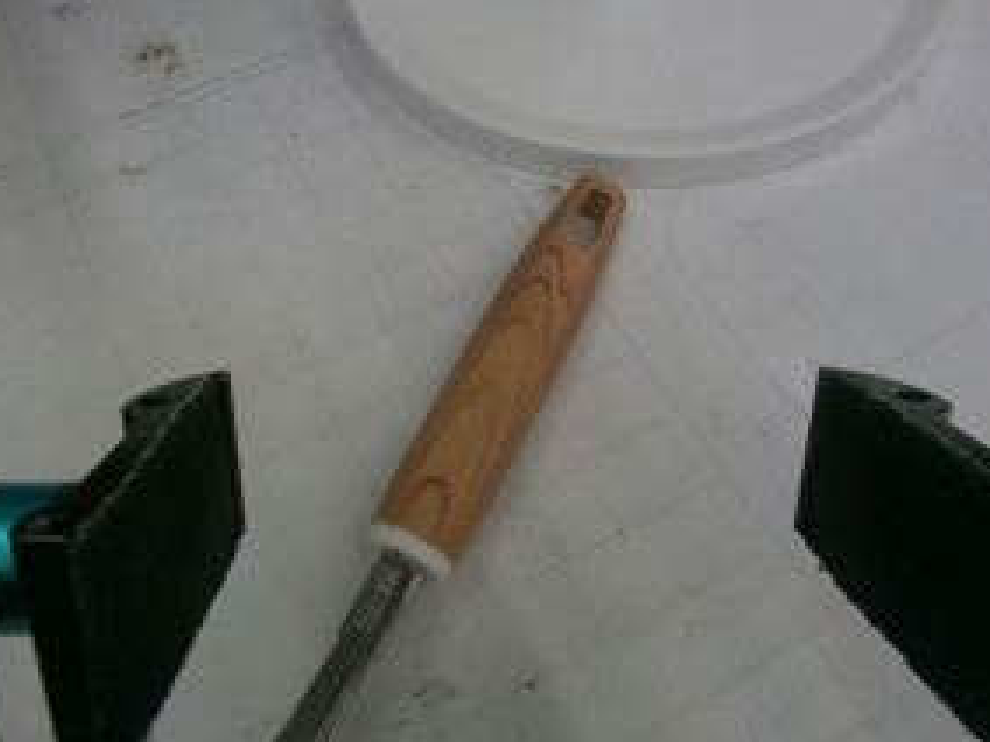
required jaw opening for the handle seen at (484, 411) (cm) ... 2
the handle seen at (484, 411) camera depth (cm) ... 17
